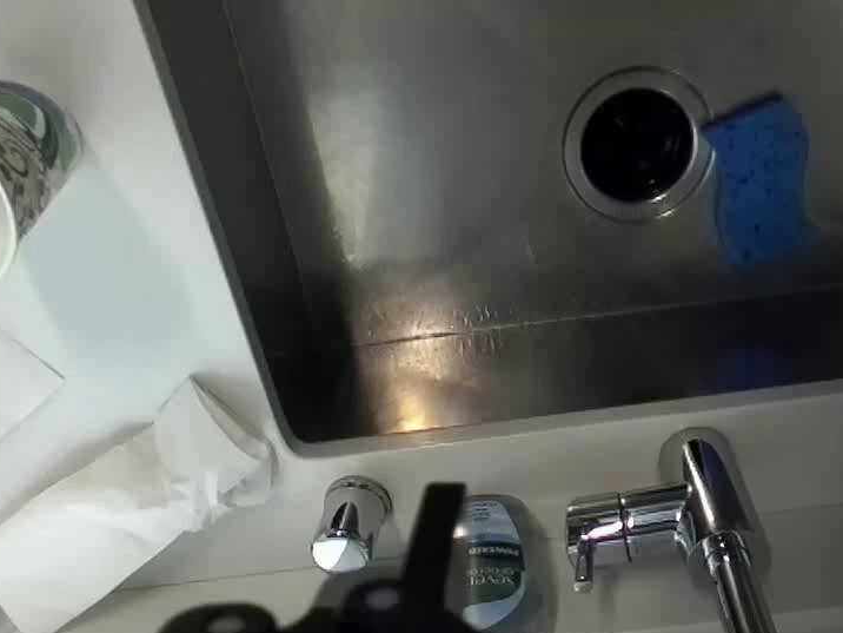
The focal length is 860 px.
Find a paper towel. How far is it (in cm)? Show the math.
Location: (191, 469)
Edge pixels: (85, 467), (152, 555)
Size in the image = √((152 - 85)² + (555 - 467)²) = 111 px
True size ≈ 7.4 cm
Depth = focal length × true size / size in the image = 860 × 7.4 / 111 = 57.3 cm
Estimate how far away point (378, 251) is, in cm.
70.3
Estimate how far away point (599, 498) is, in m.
0.586
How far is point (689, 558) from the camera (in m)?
0.553
